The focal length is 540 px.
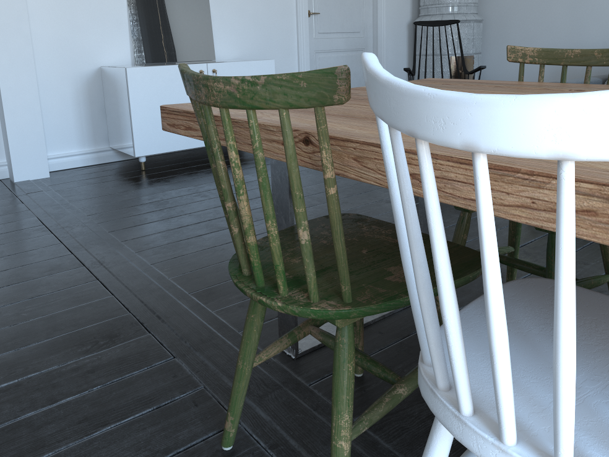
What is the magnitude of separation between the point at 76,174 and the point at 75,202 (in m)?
0.77

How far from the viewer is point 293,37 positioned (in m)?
4.93

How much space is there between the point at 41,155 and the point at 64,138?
296 mm

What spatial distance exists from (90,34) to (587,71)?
3.48 metres

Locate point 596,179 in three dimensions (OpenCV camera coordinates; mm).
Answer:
(282, -47, 525)

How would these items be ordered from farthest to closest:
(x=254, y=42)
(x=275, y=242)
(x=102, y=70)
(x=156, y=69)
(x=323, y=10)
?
(x=323, y=10) > (x=254, y=42) > (x=102, y=70) > (x=156, y=69) > (x=275, y=242)

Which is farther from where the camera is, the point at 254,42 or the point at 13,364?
the point at 254,42

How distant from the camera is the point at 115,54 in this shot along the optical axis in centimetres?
400

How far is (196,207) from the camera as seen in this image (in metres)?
2.97

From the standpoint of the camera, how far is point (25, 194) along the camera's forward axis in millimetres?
3350

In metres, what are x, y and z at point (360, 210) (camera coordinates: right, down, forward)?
(0.29, -0.10, 2.83)

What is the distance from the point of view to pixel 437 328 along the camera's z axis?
0.66m

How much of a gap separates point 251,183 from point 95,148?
1470mm

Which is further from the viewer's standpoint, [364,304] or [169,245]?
[169,245]

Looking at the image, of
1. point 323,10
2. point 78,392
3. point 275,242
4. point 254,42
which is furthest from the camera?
point 323,10

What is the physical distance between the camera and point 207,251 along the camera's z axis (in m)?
2.35

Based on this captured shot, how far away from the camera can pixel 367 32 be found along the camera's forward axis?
5535 mm

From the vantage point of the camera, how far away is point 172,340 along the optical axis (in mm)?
1678

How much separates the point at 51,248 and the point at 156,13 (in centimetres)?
241

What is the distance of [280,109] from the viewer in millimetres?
751

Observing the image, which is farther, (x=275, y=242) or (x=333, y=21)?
(x=333, y=21)

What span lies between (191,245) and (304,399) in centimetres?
119

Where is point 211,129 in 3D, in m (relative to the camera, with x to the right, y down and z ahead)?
(-0.16, -0.17, 0.91)
